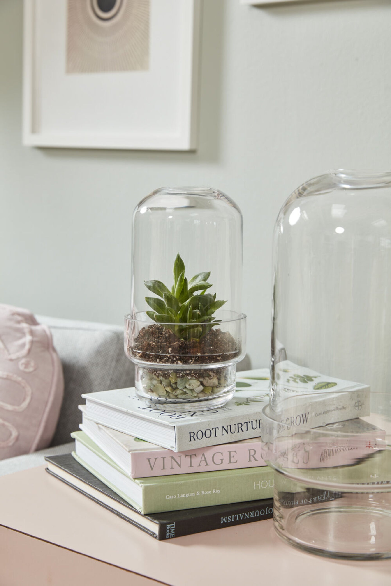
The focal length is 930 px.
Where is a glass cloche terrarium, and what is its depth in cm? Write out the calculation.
Location: (186, 298)
Endpoints: (184, 409), (188, 187)
Size in the image = sqrt((188 - 184)^2 + (409 - 187)^2) = 222 px
True size: about 24.8 cm
Depth = focal length * true size / size in the image = 930 * 24.8 / 222 = 103.9 cm
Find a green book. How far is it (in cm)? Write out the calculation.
Location: (174, 484)
Endpoints: (74, 457), (271, 494)
Size in the image = sqrt((271 - 74)^2 + (494 - 457)^2) = 200 px
True size: about 20.8 cm
Depth = focal length * true size / size in the image = 930 * 20.8 / 200 = 96.7 cm
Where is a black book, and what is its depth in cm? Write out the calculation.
Location: (158, 520)
Endpoints: (47, 469), (270, 517)
Size in the image = sqrt((270 - 47)^2 + (517 - 469)^2) = 228 px
True size: about 23.7 cm
Depth = focal length * true size / size in the image = 930 * 23.7 / 228 = 96.7 cm
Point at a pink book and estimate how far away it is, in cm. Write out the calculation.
Location: (165, 458)
Endpoints: (81, 428), (265, 463)
Size in the image = sqrt((265 - 81)^2 + (463 - 428)^2) = 187 px
True size: about 19.6 cm
Depth = focal length * true size / size in the image = 930 * 19.6 / 187 = 97.5 cm
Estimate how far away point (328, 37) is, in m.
1.36
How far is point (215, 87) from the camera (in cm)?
149.2
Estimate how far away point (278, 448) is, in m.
0.93
